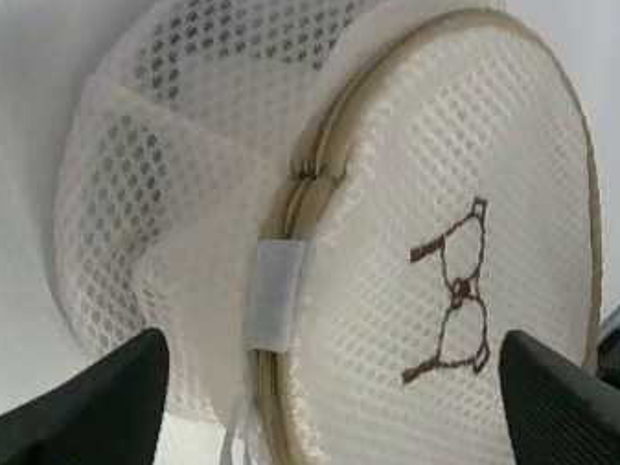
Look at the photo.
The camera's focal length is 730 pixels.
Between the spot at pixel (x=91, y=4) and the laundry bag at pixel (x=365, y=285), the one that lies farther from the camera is the spot at pixel (x=91, y=4).
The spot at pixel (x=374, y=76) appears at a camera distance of 15.9 centimeters.
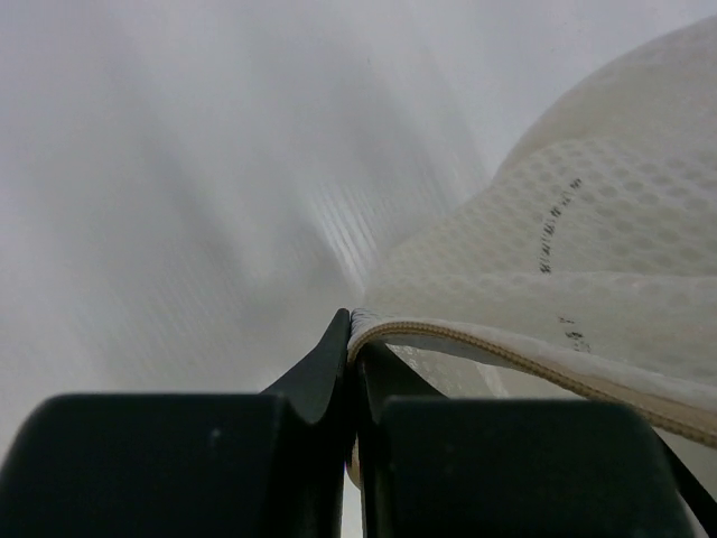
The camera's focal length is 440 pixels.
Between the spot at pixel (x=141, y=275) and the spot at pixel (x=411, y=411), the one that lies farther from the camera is the spot at pixel (x=141, y=275).
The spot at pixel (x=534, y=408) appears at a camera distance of 3.4 centimeters.
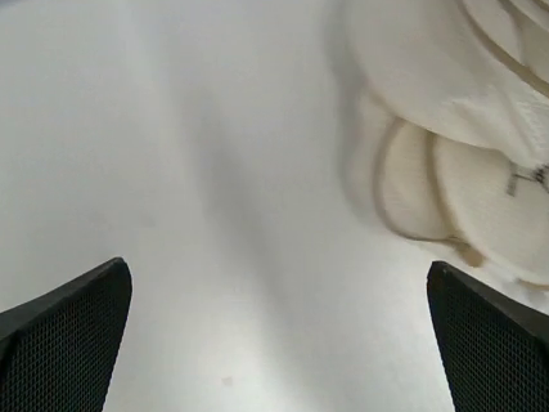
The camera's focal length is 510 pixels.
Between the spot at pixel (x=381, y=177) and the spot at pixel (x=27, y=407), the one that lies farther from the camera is the spot at pixel (x=381, y=177).
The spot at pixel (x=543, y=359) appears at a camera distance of 8.3 centimeters.
